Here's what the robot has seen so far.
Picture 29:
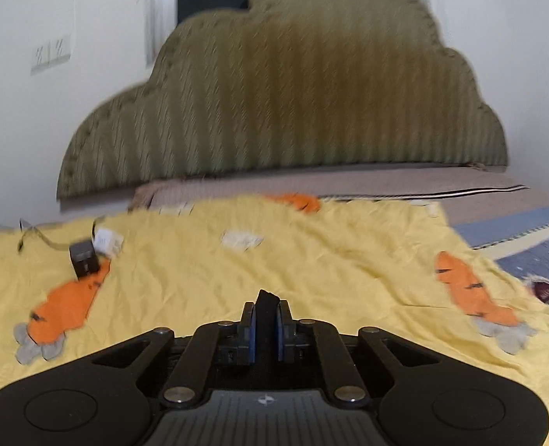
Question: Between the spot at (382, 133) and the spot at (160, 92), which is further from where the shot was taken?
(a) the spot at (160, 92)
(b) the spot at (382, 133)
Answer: b

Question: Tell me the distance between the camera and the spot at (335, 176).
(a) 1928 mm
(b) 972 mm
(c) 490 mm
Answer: b

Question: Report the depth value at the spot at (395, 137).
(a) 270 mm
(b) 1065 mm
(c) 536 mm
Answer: b

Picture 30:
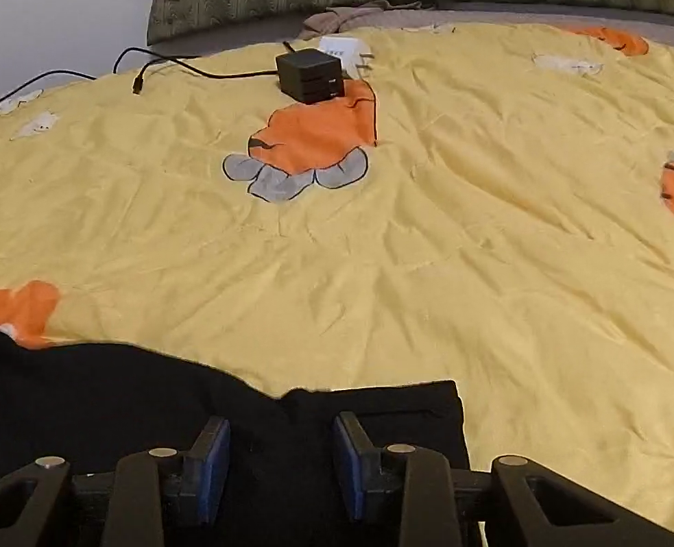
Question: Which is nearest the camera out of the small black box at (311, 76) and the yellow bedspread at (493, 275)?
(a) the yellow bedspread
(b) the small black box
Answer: a

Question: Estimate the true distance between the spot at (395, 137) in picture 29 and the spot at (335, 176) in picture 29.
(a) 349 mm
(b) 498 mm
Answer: a

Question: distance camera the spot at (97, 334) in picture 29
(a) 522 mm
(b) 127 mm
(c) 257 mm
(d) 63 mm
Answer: c

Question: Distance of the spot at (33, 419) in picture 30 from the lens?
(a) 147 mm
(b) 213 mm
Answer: a

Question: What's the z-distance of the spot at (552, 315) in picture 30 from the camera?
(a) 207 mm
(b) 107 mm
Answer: a

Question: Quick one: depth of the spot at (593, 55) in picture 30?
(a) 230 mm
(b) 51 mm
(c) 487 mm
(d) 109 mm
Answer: c

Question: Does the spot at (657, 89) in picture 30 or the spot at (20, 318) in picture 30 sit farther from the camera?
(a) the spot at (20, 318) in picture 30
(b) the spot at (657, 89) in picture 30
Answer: b

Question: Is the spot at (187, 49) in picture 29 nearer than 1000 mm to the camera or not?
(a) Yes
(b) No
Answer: a

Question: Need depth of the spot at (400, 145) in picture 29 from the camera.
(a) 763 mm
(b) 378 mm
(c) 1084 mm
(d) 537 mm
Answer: c

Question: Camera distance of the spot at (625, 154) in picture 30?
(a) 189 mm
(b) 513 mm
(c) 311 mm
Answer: c

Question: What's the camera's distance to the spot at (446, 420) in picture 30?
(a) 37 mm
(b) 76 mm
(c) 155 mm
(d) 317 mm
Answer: c

